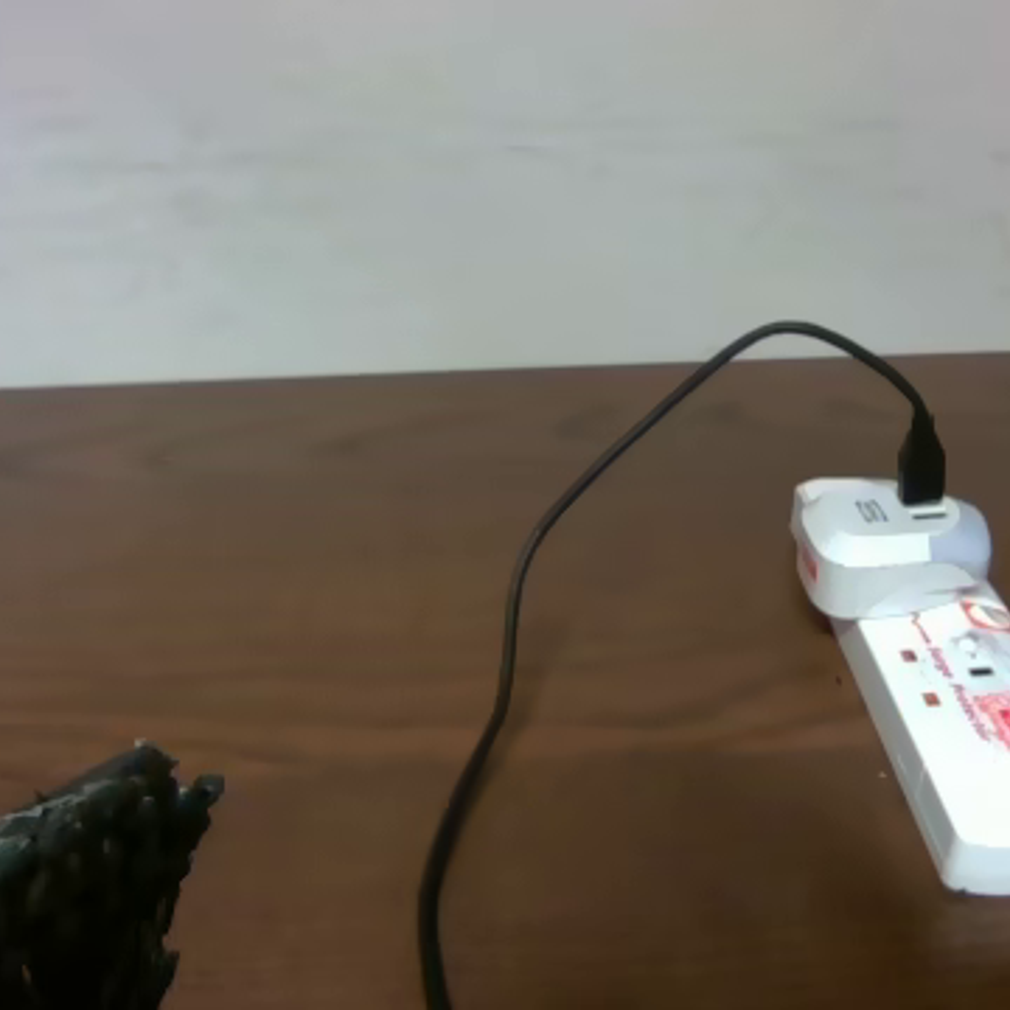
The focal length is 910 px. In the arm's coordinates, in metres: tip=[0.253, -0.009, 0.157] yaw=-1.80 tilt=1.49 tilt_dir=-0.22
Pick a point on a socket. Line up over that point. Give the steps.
Socket: pixel (980, 742)
Where the gripper would land: below the picture
Error right in the picture ≈ 0.109 m
Error up in the picture ≈ 0.150 m
Picture right, in the arm's axes = (cos(yaw), sin(yaw)) = (cos(-1.80), sin(-1.80)) = (-0.227, -0.974)
Picture up, in the arm's axes = (-sin(yaw), cos(yaw)) = (0.974, -0.227)
Move = error right · picture right + error up · picture up = 0.109 · (-0.227, -0.974) + 0.150 · (0.974, -0.227) = (0.121, -0.140) m
New position = tip + move = (0.253, -0.009) + (0.121, -0.140) = (0.374, -0.149) m
Distance to move = √(0.121² + (-0.140)²) = 0.185 m
Lined up already (within 0.02 m)? 0.185 ≥ 0.02, so no
